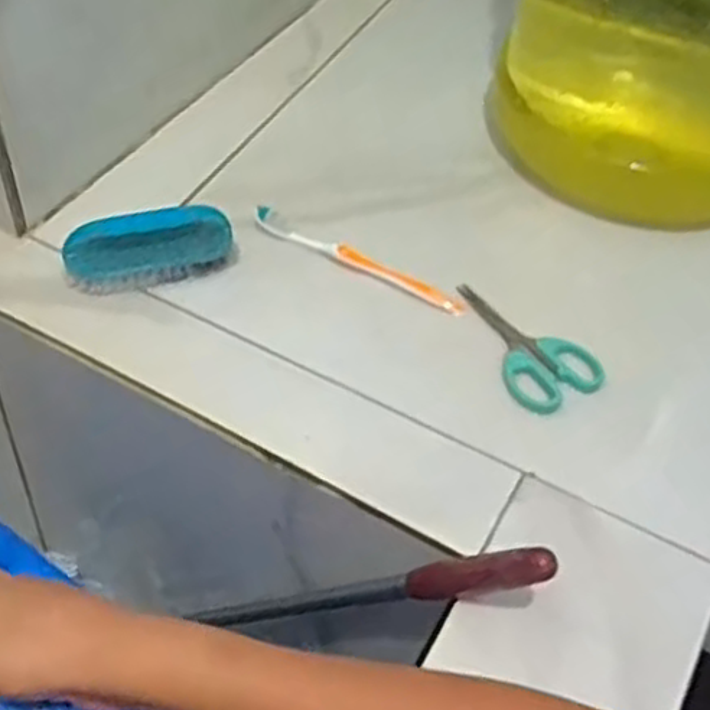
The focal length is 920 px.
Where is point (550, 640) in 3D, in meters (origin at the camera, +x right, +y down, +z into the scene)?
(0.109, 0.160, 0.523)

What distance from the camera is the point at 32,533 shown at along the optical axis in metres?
0.841

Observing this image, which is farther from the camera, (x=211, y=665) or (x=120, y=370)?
(x=120, y=370)

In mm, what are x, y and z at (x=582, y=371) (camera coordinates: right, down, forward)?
(152, 12, 645)

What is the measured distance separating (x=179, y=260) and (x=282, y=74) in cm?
25.9

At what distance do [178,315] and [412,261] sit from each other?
0.203 metres

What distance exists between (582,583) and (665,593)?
0.048m

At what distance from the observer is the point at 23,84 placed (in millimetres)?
623

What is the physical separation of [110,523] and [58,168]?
34.1cm

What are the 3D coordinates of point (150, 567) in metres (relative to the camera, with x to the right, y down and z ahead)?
(-0.195, 0.203, 0.857)

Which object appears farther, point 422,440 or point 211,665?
point 422,440

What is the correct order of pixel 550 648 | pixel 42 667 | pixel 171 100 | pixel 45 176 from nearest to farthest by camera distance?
pixel 42 667 → pixel 550 648 → pixel 45 176 → pixel 171 100

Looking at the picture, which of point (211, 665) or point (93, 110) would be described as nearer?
point (211, 665)

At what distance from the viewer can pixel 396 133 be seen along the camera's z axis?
2.594 ft

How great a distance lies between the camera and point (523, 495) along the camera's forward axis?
0.581m

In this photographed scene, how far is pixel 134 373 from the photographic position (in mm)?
625

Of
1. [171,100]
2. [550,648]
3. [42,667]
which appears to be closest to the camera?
[42,667]

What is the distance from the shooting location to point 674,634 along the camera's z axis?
0.529 meters

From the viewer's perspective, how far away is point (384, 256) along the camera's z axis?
75.2 centimetres

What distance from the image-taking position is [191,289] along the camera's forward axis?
678mm

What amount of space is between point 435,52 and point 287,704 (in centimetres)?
64.8

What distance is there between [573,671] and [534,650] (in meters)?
0.023

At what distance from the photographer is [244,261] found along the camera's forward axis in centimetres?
69.2
